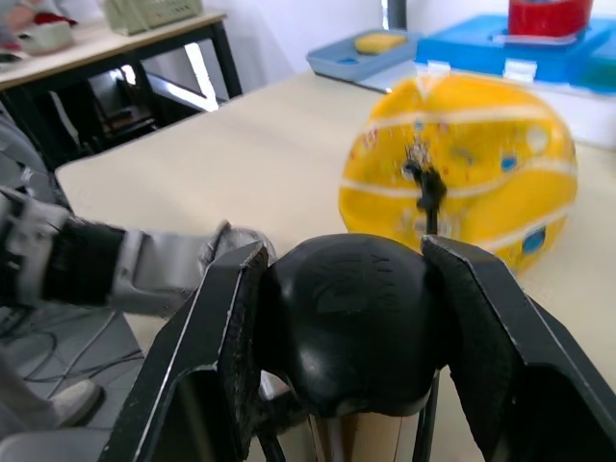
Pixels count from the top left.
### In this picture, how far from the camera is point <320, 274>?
3.2 in.

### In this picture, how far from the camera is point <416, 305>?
2.9 in.

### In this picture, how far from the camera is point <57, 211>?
9.8 in.

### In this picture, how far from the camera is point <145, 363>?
2.4 in.

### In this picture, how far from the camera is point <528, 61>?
17.9 in.

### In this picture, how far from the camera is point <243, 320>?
2.9 in.

